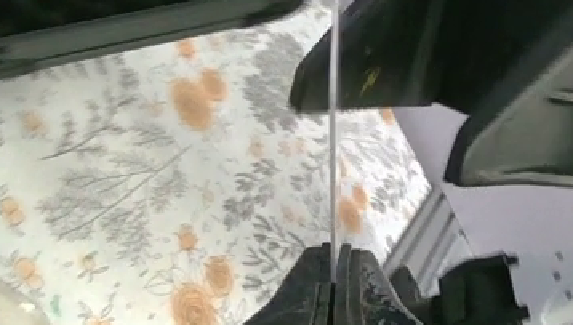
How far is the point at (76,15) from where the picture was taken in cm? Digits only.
37.5

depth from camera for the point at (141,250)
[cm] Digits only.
46.5

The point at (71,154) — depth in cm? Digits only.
44.9

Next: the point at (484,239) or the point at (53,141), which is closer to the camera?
point at (53,141)

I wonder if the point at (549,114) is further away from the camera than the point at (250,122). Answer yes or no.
No

